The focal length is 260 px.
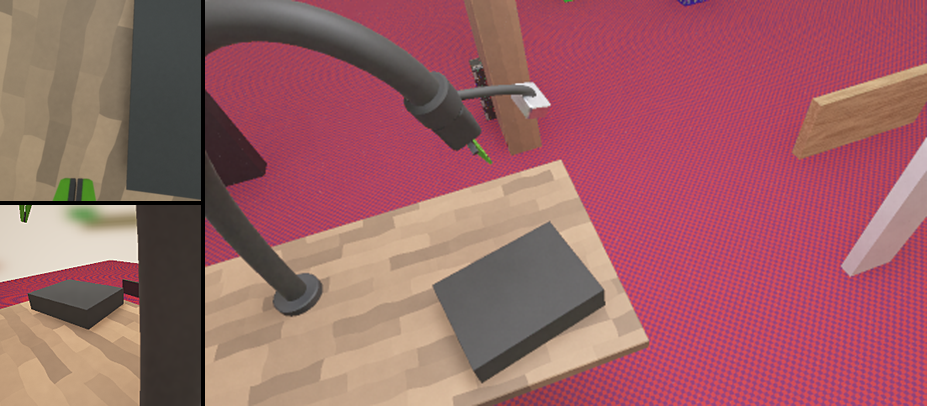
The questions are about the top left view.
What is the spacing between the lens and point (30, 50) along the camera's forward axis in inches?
14.85

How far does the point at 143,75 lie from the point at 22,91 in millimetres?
200

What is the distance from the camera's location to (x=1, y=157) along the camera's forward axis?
0.462m

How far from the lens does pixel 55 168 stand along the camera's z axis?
1.471ft

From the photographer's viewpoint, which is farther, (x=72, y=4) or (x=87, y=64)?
(x=87, y=64)

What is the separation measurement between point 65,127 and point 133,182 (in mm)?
134

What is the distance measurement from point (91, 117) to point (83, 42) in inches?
4.44

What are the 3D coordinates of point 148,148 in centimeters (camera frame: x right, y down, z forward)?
(6.1, 6.0, 33.3)

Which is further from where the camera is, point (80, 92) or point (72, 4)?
point (80, 92)

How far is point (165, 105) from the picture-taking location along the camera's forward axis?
1.012ft

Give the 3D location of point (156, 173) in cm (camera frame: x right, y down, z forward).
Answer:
(7.3, 9.5, 34.5)

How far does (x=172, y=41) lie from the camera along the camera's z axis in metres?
0.281

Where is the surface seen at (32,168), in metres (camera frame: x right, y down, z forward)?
(-0.120, 0.120, 0.458)

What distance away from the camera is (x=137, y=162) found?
0.344 m

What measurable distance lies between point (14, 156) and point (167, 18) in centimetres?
33.9

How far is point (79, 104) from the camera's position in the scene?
39.5 cm

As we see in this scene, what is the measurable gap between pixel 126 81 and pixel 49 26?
0.131m

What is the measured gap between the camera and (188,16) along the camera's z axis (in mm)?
269

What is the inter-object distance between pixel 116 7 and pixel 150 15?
74 millimetres

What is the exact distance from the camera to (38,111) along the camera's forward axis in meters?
0.412
